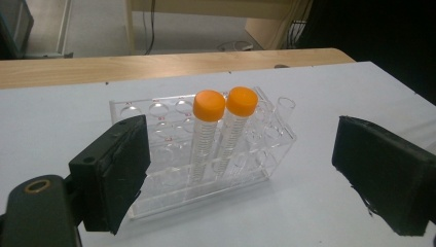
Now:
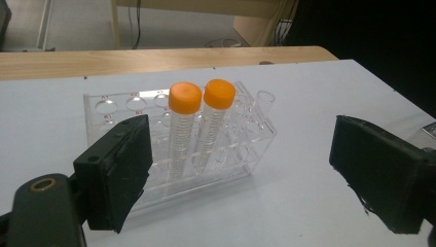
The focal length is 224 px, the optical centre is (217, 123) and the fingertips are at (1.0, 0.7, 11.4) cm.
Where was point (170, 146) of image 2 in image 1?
[192, 151]
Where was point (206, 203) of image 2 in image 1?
[225, 207]
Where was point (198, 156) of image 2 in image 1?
[219, 162]
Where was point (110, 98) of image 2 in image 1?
[134, 104]
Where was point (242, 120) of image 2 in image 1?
[261, 126]
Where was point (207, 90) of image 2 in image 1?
[230, 97]
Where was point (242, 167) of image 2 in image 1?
[260, 171]
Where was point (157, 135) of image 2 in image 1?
[177, 139]
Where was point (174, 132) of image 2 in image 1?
[197, 138]
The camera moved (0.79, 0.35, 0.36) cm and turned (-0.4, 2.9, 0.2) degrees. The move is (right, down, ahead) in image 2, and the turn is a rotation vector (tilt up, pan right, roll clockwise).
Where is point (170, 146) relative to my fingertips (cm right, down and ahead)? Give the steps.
Same point in image 1: (192, 151)
Lens distortion: small
Corrected for the turn = (192, 151) rotated by (0.4, -2.9, -0.2) degrees = (181, 150)
Disparity in x = 181 − 170 = 11 px
Pixels from centre = 181 − 217 = -36 px
Depth = (focal length × move right − pixels from centre × move ahead) ÷ disparity = (224 × 0.79 − (-36) × 0.36) ÷ 11 = (176.96 − (-12.96)) ÷ 11 = 189.92 ÷ 11 = 17.3 cm
Right of the camera = (x − centre x) × depth ÷ focal length = (170 − 217) × 17.3 ÷ 224 = -3.6 cm
Down from the camera = (y − centre y) × depth ÷ focal length = (146 − 123) × 17.3 ÷ 224 = 1.8 cm
From the fingertips = (right, down, depth) − fingertips = (-3.6, 1.8, 17.3) − (1.0, 0.7, 11.4) = (-4.6, 1.1, 5.9) cm
Between the fingers? no
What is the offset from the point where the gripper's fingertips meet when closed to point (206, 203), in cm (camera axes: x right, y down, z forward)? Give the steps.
Same point in image 1: (225, 207)
Lens distortion: small
Corrected for the turn = (225, 207) rotated by (0.4, -2.9, -0.2) degrees = (214, 205)
Disparity in x = 214 − 206 = 8 px, too small to triangulate
Depth by eye ≈ 22.1 cm
Right of the camera = (x − centre x) × depth ÷ focal length = (206 − 217) × 22.1 ÷ 224 = -1.1 cm
Down from the camera = (y − centre y) × depth ÷ focal length = (203 − 123) × 22.1 ÷ 224 = 7.9 cm
From the fingertips = (right, down, depth) − fingertips = (-1.1, 7.9, 22.1) − (1.0, 0.7, 11.4) = (-2.1, 7.2, 10.7) cm
Between the fingers? no
